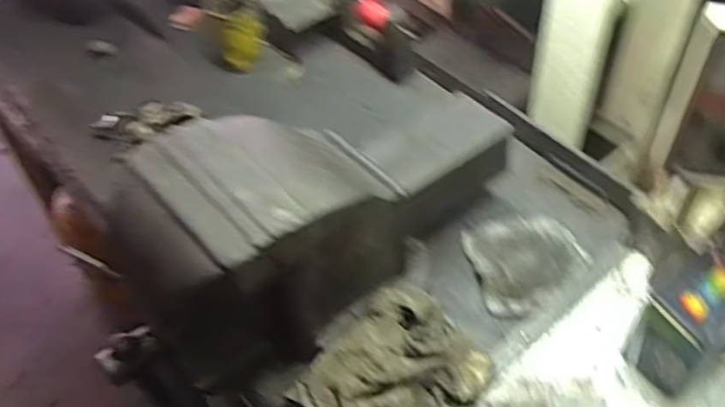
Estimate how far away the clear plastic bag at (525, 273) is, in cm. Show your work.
Edge pixels: (482, 297), (586, 253)
Physical size ≈ 16.5 cm
Apparent size = √((586 − 482)² + (297 − 253)²) = 113 px
Focal length ≈ 650 px
Depth = focal length × physical size / apparent size = 650 × 16.5 / 113 = 94.9 cm
